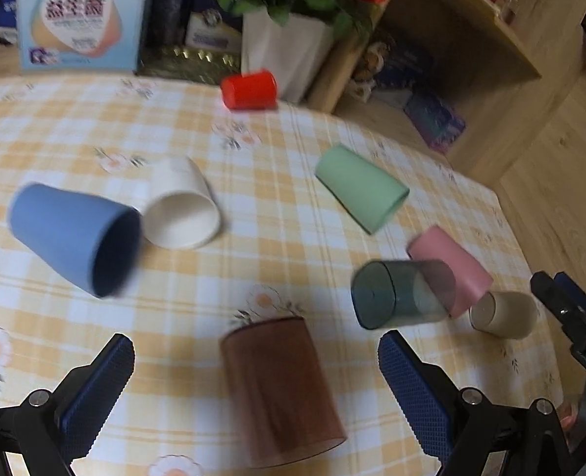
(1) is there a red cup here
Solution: yes
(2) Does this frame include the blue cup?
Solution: yes
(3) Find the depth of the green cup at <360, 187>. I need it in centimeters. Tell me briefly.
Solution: The green cup at <360, 187> sits about 32.9 cm away.
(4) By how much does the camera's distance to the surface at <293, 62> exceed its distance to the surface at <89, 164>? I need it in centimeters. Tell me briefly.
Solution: 16.6 cm behind.
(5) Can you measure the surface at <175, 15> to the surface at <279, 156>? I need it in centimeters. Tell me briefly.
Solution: Estimated: 44.3 cm.
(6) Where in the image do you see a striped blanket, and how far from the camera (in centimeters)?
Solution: I don't see the striped blanket anywhere in the frame.
